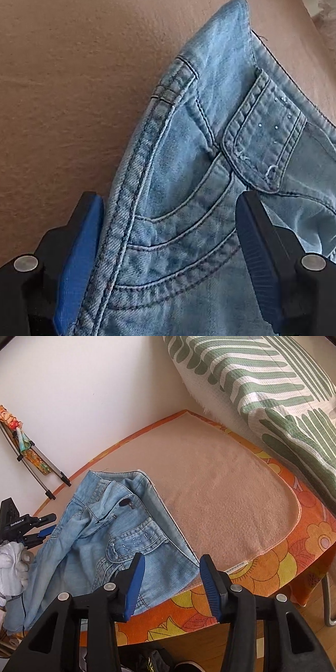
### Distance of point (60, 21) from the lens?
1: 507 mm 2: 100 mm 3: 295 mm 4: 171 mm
4

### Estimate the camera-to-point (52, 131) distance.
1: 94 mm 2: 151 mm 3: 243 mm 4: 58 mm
2

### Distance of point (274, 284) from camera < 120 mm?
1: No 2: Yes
2

